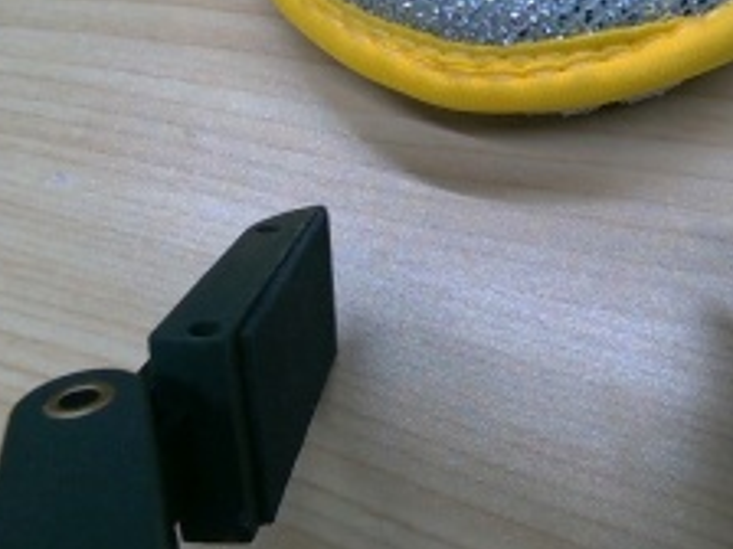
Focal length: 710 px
Input: Of the two, the spot at pixel column 214, row 184 and the spot at pixel column 531, row 495, which one is farther back?
Output: the spot at pixel column 214, row 184
Input: How far is the spot at pixel column 224, row 504 from where the picture was taken, in metres?
Output: 0.072 m
Input: Say the depth of the spot at pixel column 731, row 364. Use metres.
Output: 0.100 m
Input: Please report the distance between the lens and the spot at pixel column 50, row 230. Use metres.
Output: 0.129 m
Input: Please tell me the depth of the spot at pixel column 201, row 308 as seen from the camera. Use metres.
Output: 0.072 m
Input: Judging from the image, how far is the spot at pixel column 531, row 495 from the spot at pixel column 201, row 308, in metres?
Output: 0.054 m
